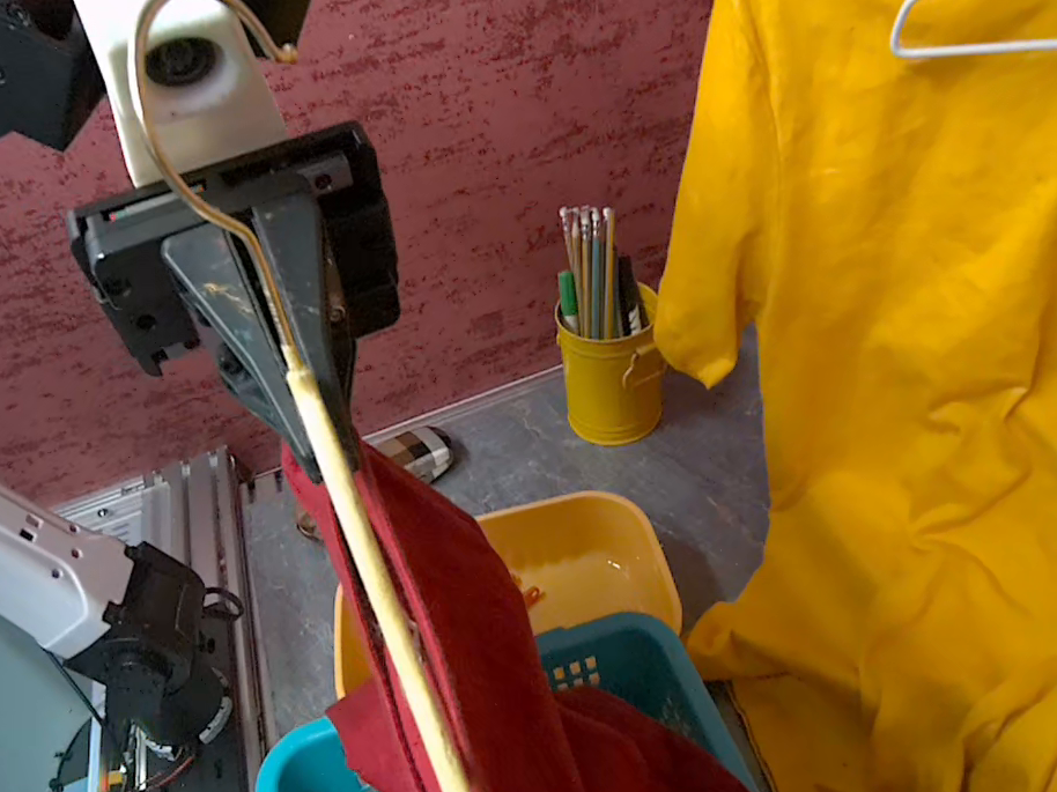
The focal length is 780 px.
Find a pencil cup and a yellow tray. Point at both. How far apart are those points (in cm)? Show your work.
Pencil cup: at (613, 370), depth ≈ 69.0 cm
Yellow tray: at (575, 543), depth ≈ 64.4 cm
Gap across the image ≈ 14.6 cm
Depth gap = 69.0 - 64.4 = 4.6 cm
Straight-line distance = √(gap across the image² + depth gap²) = √(14.6² + 4.6²) = 15.3 cm
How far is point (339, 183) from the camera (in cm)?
27.0
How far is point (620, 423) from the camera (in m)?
0.729
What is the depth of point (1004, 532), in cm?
51.0
